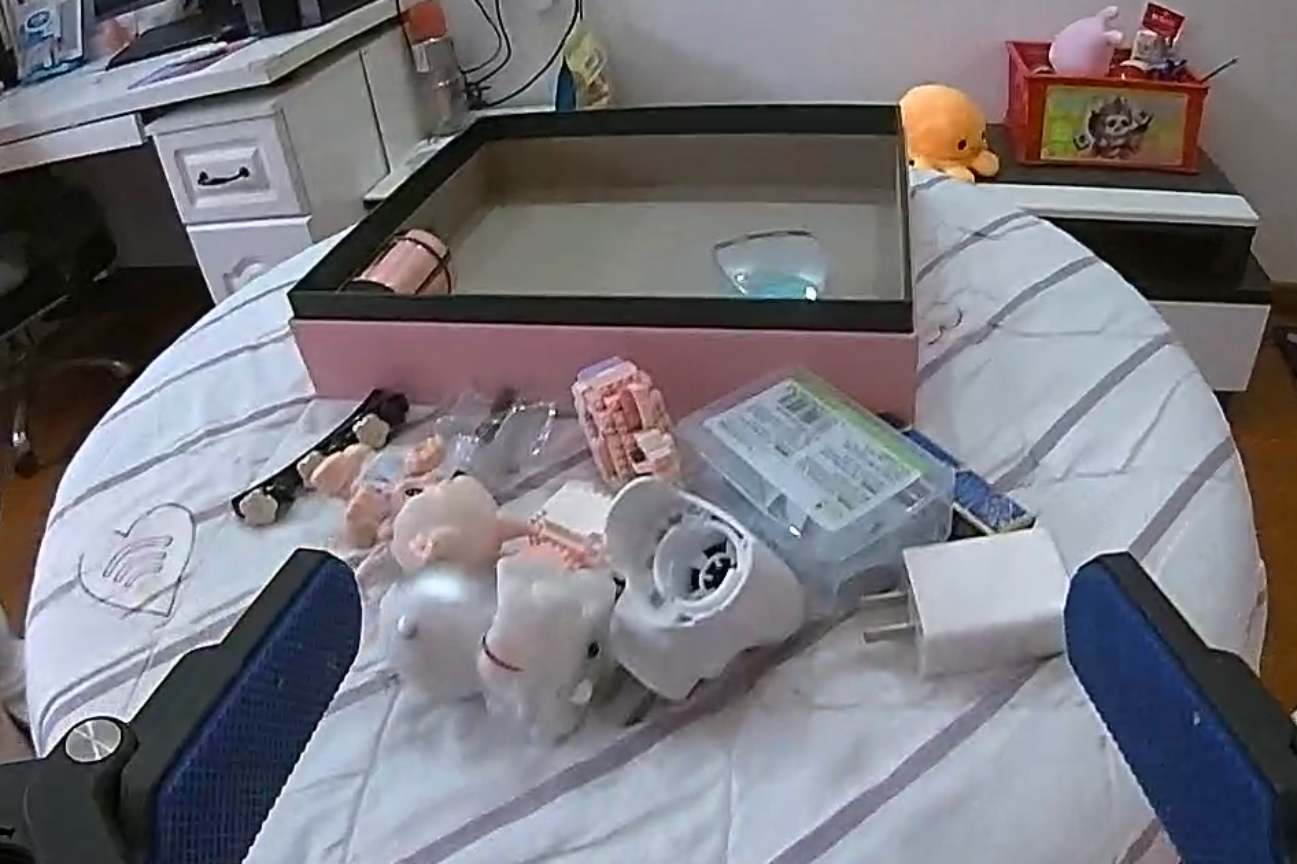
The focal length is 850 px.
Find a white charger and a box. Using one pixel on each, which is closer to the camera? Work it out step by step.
White charger: at (985, 604), depth ≈ 23.3 cm
Box: at (582, 226), depth ≈ 51.4 cm
Compare the depths: 23.3 < 51.4
Answer: white charger
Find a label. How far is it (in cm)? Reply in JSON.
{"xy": [802, 436], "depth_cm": 29.0}
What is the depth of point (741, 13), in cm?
148.3
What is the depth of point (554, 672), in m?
0.22
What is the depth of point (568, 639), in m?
0.22
